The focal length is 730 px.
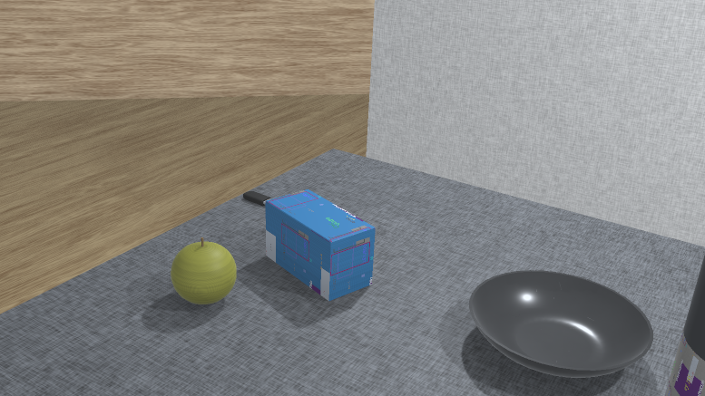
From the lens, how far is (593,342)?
0.751 m

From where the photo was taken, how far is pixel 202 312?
0.775 m

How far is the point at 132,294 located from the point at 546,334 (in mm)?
445

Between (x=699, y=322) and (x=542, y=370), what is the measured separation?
0.695 ft

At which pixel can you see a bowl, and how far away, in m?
(560,323), 0.780 m

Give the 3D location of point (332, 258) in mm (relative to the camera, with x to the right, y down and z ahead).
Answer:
(-21, 65, 784)

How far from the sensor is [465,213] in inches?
40.50

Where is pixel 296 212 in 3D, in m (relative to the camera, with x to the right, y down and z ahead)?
(-0.064, 0.017, 0.835)

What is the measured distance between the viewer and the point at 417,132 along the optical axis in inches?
51.04

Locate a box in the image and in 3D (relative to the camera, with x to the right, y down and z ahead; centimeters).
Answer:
(319, 243), at (-3.5, 4.9, 79.1)

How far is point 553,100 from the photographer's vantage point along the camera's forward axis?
1.146 metres

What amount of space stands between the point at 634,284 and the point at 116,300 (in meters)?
0.592

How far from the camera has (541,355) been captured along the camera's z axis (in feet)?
2.380

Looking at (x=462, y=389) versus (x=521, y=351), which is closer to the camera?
(x=462, y=389)

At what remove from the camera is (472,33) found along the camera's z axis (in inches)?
46.52

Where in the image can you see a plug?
(256,198)

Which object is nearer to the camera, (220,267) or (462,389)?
(462,389)

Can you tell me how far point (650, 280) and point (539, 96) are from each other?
383 millimetres

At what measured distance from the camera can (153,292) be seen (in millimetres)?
806
